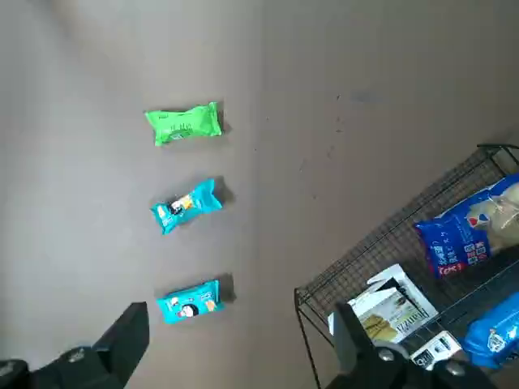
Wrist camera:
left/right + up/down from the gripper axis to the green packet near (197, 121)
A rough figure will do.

Left: 10 cm, up: 13 cm

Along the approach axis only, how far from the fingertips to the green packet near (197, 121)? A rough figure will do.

39 cm

